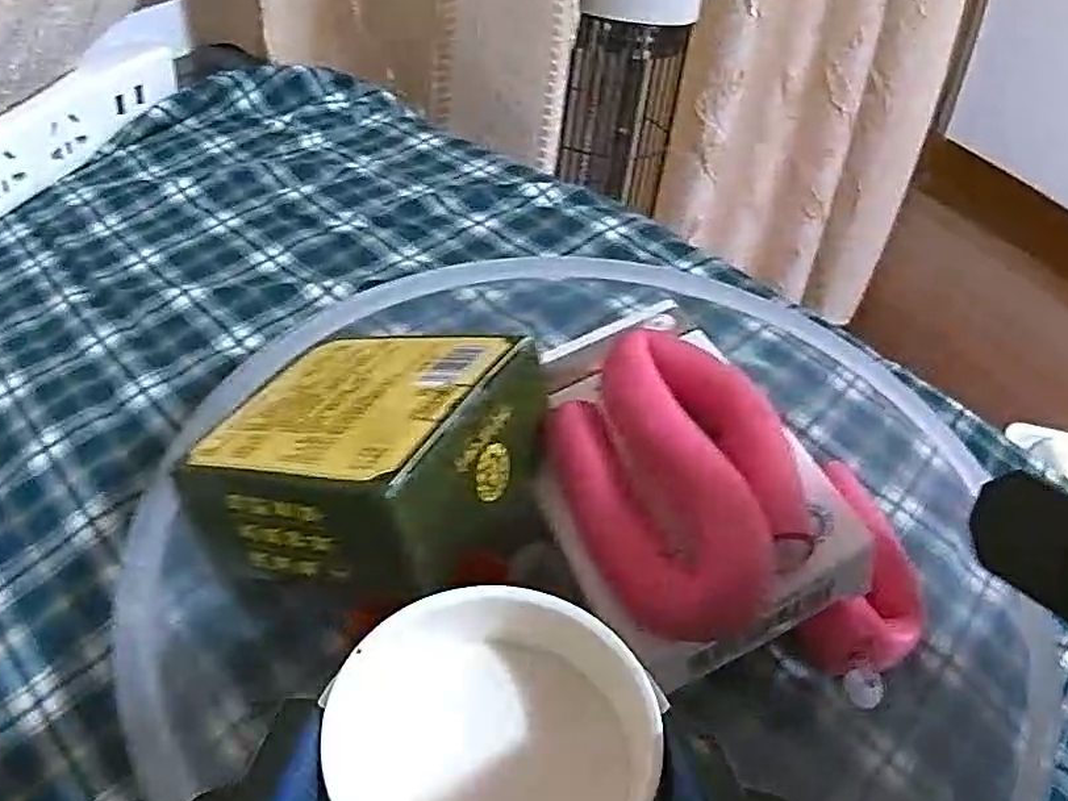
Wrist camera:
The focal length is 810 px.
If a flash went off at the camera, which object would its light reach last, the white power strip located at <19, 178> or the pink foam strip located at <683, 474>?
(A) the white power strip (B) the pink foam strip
A

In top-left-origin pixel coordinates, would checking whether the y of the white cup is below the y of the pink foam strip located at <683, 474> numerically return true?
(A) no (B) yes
A

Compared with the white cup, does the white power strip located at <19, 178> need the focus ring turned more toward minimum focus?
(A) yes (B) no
B

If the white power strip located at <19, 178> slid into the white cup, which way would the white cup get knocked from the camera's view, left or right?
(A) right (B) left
A

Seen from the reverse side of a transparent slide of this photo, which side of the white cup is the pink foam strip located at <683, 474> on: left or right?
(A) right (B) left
B

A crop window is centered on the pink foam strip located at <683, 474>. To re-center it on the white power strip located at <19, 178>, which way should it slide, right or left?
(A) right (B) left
B

